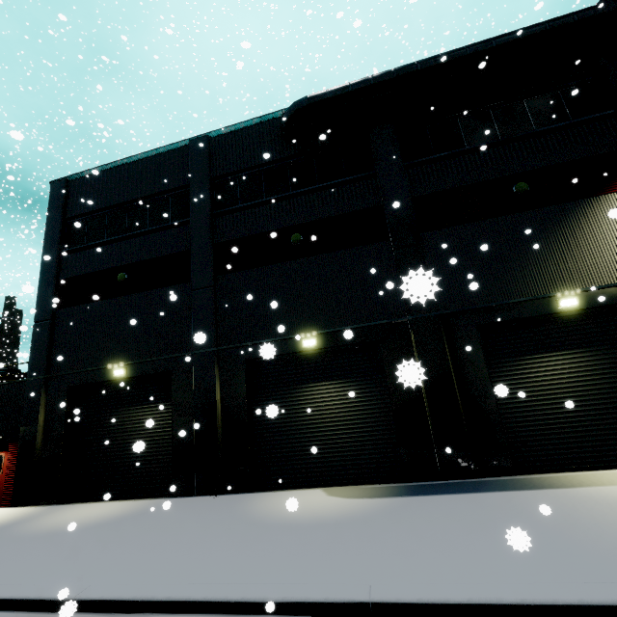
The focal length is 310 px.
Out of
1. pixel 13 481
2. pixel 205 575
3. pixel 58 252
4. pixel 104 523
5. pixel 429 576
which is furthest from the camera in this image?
pixel 58 252

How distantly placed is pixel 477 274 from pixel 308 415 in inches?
294

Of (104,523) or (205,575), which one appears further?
(104,523)

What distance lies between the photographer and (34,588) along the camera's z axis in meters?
5.65

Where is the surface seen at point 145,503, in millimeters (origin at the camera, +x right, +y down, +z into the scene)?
(-5467, 6531, 10320)

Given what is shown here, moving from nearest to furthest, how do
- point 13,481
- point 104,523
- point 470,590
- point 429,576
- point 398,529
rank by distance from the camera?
point 470,590 < point 429,576 < point 398,529 < point 104,523 < point 13,481

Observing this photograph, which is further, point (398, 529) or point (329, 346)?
point (329, 346)

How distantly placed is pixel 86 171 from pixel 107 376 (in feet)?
34.4

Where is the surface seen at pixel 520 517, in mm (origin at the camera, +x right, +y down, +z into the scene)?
(4239, 4181, 6180)

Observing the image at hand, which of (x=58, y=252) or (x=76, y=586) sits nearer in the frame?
(x=76, y=586)

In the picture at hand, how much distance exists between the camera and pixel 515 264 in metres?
10.1

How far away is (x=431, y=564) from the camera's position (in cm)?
495

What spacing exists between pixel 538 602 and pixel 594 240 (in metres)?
10.2

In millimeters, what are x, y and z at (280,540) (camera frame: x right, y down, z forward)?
(-595, 4847, 6449)

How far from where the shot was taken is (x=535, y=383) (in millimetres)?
9445

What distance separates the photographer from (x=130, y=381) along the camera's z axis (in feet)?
41.9

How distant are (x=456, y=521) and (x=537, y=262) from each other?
8102mm

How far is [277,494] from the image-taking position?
378 inches

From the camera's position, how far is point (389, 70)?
11391mm

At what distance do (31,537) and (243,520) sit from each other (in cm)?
603

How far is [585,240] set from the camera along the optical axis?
32.0 feet

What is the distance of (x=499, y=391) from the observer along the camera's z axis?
14.4ft

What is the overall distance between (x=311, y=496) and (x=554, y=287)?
385 inches
